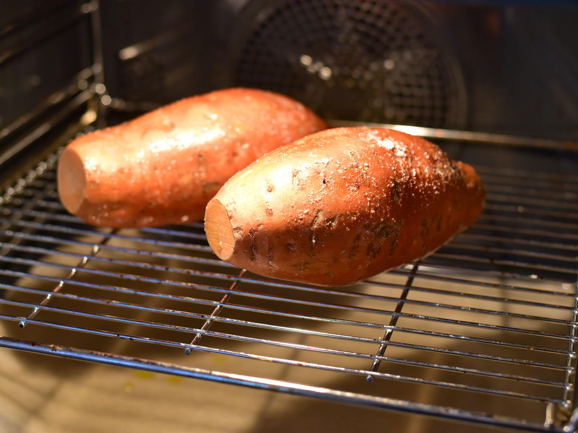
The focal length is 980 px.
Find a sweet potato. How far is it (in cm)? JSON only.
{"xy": [341, 205], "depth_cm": 52.4}
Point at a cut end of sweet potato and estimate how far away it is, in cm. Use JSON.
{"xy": [71, 180], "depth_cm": 59.2}
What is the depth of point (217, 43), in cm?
71.1
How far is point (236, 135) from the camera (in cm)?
60.3
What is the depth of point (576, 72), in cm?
65.4
